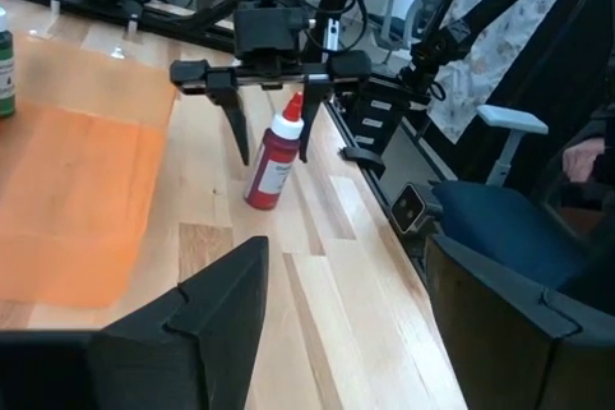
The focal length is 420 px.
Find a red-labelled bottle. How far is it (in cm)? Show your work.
Position in the image: (282, 136)
Opposite edges: (258, 209), (298, 93)
Apparent size = √((298 − 258)² + (209 − 93)²) = 123 px
Actual size ≈ 12.0 cm
Depth = focal length × actual size ÷ apparent size = 420 × 12.0 ÷ 123 = 41.0 cm
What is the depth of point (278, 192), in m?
0.41
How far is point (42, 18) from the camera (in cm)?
57.4
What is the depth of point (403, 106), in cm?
88.7
